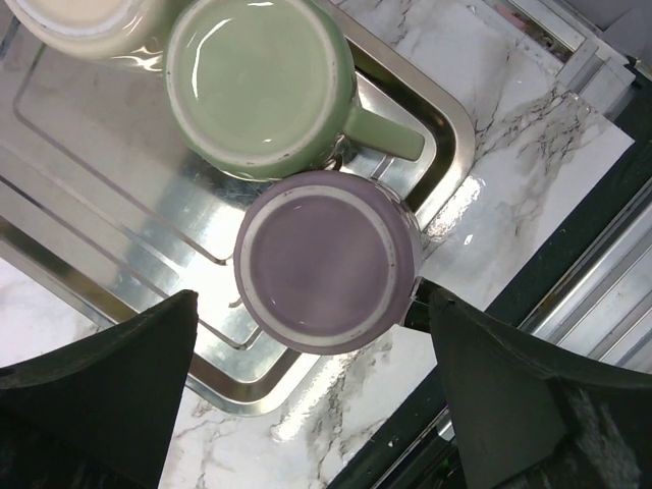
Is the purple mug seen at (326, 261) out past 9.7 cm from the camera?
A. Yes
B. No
A.
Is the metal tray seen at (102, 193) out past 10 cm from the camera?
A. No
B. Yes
B.
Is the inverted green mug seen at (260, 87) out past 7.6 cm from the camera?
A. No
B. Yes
B.
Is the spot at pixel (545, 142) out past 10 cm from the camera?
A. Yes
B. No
A.
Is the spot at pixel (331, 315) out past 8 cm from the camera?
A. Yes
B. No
A.
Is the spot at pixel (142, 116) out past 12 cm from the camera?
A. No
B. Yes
B.
